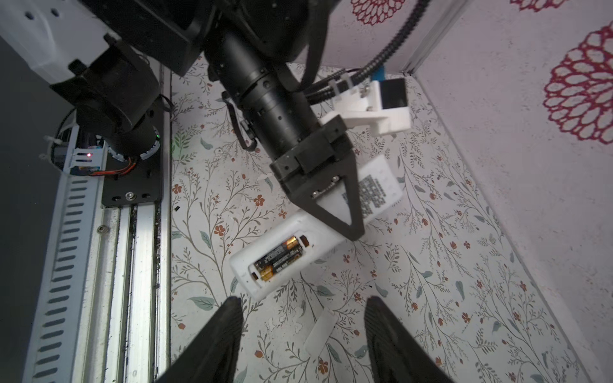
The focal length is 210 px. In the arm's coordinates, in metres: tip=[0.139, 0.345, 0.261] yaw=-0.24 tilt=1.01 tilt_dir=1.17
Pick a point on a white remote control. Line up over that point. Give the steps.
White remote control: at (318, 232)
Going straight down, the gripper lands at: (257, 314)
Offset right in the picture ~ 0.039 m
Offset up in the picture ~ 0.063 m
Picture right, in the arm's axes = (cos(yaw), sin(yaw)) = (cos(-0.24), sin(-0.24)) = (0.971, -0.238)
Picture up, in the arm's axes = (-sin(yaw), cos(yaw)) = (0.238, 0.971)
Move = offset right * picture right + offset up * picture up = 0.039 * (0.971, -0.238) + 0.063 * (0.238, 0.971) = (0.053, 0.052) m
Goal = tip + move = (0.139, 0.345) + (0.053, 0.052) = (0.192, 0.397) m
Length of the move = sqrt(0.053**2 + 0.052**2) = 0.074 m
Already lined up (within 0.02 m)? 0.074 >= 0.02, so no
